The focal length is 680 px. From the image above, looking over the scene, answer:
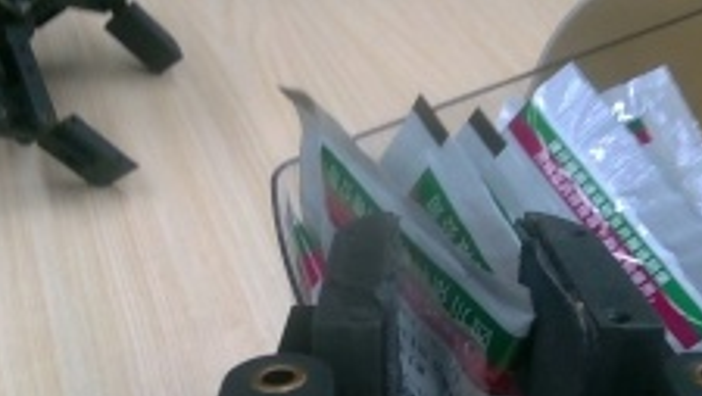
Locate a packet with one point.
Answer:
(444, 300)

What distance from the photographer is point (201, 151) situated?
1.220ft

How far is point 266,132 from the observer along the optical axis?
1.280 feet

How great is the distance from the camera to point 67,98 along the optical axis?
14.99 inches

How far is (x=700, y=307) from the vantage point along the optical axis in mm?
121

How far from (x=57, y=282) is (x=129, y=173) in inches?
2.48

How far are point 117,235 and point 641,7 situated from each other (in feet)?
0.81

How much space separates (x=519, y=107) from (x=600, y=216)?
0.03m

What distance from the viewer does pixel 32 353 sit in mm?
278

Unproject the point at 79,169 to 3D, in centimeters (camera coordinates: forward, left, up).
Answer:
(32.8, 12.7, 1.3)

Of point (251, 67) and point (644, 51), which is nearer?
point (644, 51)

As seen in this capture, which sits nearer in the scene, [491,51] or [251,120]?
[251,120]

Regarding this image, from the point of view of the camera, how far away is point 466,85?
17.66 inches

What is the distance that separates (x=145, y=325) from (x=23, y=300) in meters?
0.05

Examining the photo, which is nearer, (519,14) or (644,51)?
(644,51)

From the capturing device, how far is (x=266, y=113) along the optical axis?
401 millimetres

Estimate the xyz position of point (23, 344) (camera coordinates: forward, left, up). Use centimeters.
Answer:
(28.0, 13.2, -5.9)

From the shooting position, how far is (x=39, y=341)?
0.924 ft
